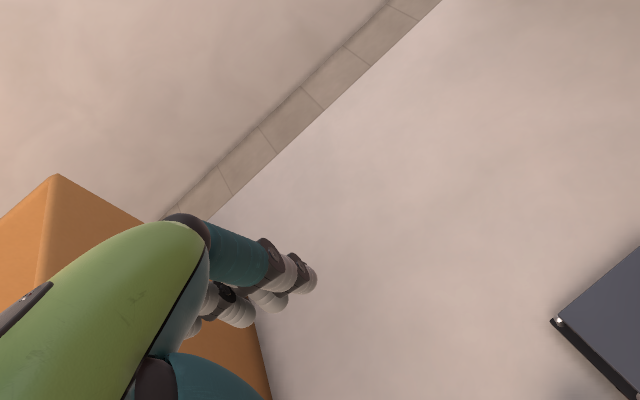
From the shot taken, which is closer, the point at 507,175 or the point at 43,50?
the point at 507,175

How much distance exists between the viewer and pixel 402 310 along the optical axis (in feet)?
2.485

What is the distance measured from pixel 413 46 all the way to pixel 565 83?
354mm

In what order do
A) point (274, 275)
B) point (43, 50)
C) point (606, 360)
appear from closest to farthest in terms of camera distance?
point (274, 275) < point (606, 360) < point (43, 50)

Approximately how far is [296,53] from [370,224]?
1.735m

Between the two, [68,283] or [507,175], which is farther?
[507,175]

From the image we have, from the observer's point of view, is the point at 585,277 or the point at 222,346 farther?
the point at 222,346

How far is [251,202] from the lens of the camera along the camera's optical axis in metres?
1.094

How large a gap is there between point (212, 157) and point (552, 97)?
199.0 cm

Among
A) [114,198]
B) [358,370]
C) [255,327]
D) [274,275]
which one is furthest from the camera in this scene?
[114,198]

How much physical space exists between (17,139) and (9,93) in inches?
8.27

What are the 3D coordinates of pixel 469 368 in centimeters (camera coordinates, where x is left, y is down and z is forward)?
(-20.3, 22.9, 66.0)

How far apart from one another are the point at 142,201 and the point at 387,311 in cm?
203.7

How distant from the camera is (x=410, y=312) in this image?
2.456ft

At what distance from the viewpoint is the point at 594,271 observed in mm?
635

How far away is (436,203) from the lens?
2.695ft

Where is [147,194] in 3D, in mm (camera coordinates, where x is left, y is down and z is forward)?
(891, -28, 2511)

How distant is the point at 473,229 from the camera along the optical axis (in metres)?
0.760

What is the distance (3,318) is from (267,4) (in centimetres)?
231.9

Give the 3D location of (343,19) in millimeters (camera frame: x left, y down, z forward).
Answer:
(-117, -898, 2420)

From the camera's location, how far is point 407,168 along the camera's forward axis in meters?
0.894

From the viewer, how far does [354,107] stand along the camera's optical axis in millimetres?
1062

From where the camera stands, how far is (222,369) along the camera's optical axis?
0.102 metres
